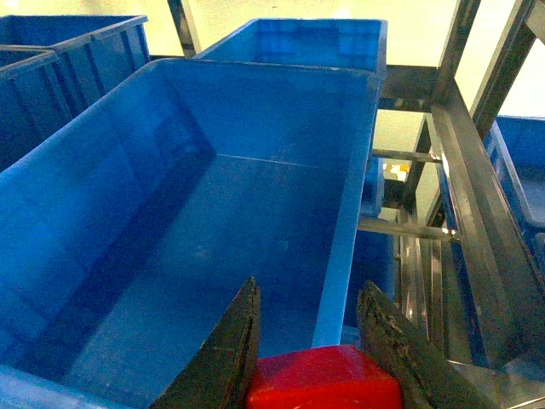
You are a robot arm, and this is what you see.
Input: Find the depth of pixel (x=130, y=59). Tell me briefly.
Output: Along the camera's viewing axis, pixel (x=130, y=59) is 89.3 cm out.
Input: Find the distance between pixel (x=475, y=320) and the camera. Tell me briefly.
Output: From the viewpoint of this photo, pixel (x=475, y=320) is 39.8 cm away.
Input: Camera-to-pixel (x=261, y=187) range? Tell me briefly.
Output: Looking through the camera, pixel (x=261, y=187) is about 53.8 cm away.
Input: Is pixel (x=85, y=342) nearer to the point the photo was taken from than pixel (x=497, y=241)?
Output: yes
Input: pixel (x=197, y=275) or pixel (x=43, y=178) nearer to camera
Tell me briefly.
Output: Between pixel (x=197, y=275) and pixel (x=43, y=178), the one closer to the camera is pixel (x=43, y=178).
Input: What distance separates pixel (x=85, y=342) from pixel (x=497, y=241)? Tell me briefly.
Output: Measured point to point, pixel (x=85, y=342) and pixel (x=497, y=241) are 51.9 cm apart.
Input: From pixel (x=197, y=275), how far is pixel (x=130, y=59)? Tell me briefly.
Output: Measured in 3D, the distance from pixel (x=197, y=275) to pixel (x=130, y=59) is 73.3 cm.
